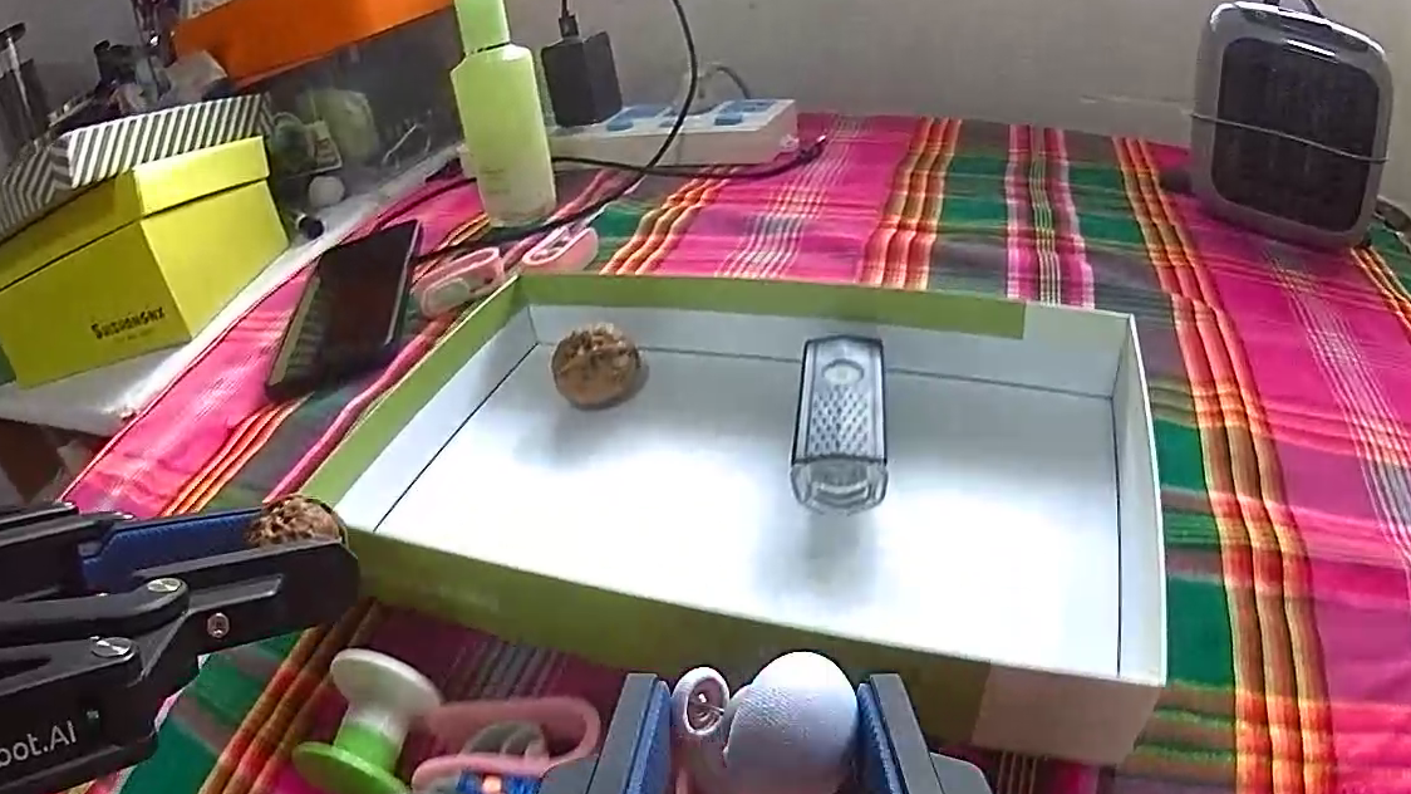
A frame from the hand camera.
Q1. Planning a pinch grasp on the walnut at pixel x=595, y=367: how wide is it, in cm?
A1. 3.1 centimeters.

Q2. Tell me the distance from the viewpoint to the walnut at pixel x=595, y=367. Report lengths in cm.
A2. 26.6 centimeters.

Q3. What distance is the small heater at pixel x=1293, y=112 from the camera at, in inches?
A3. 11.7 inches.

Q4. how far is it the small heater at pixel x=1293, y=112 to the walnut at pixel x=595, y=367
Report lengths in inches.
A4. 14.9 inches.

